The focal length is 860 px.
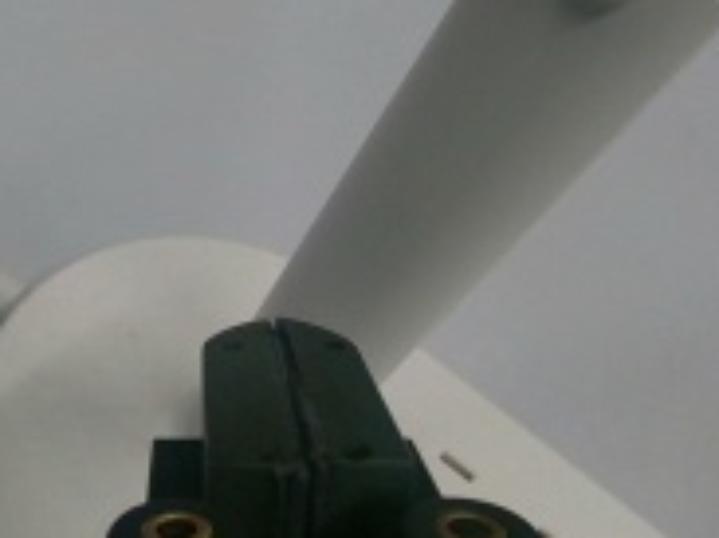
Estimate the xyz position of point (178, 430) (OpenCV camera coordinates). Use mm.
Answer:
(-33, 30, 154)

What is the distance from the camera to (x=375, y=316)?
0.096 meters

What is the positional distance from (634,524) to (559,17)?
138 mm

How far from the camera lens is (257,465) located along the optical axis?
0.075 m

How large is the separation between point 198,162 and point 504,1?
0.168 metres

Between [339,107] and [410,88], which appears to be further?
[339,107]

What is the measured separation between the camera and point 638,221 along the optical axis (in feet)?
1.023

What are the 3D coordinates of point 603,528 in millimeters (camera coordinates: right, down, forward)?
(49, 54, 185)

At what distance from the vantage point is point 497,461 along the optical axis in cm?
18.3

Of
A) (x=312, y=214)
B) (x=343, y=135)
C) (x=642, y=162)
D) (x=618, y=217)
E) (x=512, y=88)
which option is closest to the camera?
(x=512, y=88)

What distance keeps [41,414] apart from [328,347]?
0.072 metres

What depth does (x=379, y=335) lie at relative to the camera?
98 mm

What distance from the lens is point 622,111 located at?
0.090 meters

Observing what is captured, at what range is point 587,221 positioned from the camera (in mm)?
300

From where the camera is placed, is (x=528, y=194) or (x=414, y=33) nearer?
(x=528, y=194)

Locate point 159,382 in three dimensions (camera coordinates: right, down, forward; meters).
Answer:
(-0.038, 0.022, 0.158)

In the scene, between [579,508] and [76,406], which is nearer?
[76,406]

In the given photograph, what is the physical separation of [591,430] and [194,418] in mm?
128

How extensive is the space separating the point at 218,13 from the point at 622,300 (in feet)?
0.517

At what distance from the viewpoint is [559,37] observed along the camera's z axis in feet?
0.272

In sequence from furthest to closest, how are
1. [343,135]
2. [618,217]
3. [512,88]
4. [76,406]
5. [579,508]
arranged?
[618,217] → [343,135] → [579,508] → [76,406] → [512,88]

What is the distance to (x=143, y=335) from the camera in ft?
0.534
